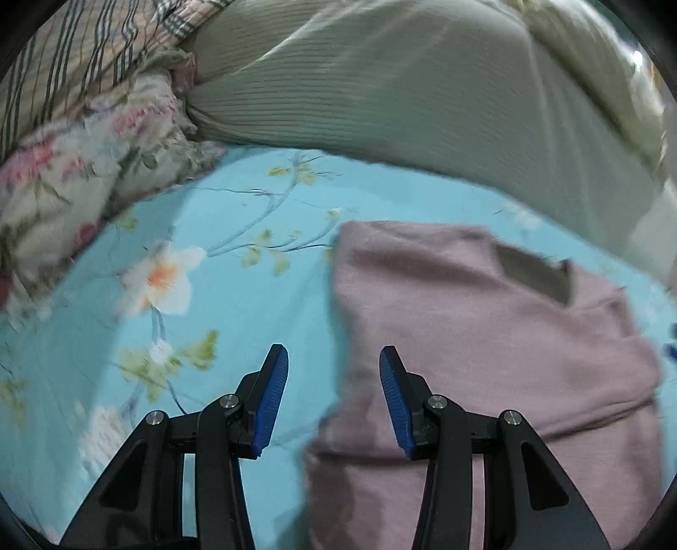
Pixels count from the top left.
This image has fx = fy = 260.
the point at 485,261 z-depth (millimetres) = 245
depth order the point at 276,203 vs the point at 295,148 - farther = point at 295,148
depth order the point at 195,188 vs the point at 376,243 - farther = point at 195,188
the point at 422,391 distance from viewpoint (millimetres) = 85
